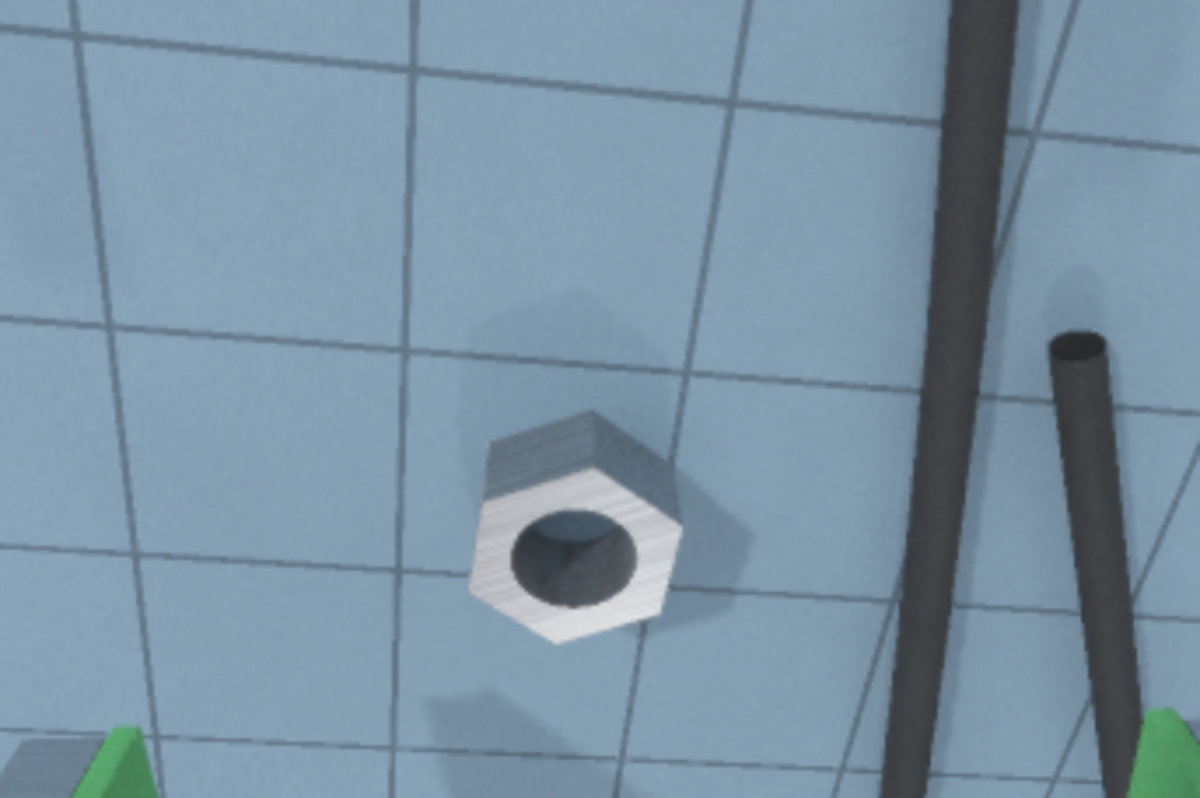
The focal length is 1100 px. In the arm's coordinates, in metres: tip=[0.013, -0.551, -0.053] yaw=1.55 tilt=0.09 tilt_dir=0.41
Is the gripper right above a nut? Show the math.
Nut: at (586, 568)
Spot straight below the gripper: (630, 609)
Gap right in the picture ≈ -0.004 m
Gap up in the picture ≈ 0.000 m
Picture right, in the arm's axes = (cos(yaw), sin(yaw)) = (cos(1.55), sin(1.55)) = (0.021, 1.000)
Picture up, in the arm's axes = (-sin(yaw), cos(yaw)) = (-1.000, 0.021)
Move = gap right × picture right + gap up × picture up = -0.004 × (0.021, 1.000) + 0.000 × (-1.000, 0.021) = (0.000, -0.004) m
Target = tip + move = (0.013, -0.551) + (0.000, -0.004) = (0.013, -0.555) m
Length of the move = √(0.000² + (-0.004)²) = 0.004 m
Lined up (within 0.02 m)? 0.004 < 0.02, so yes
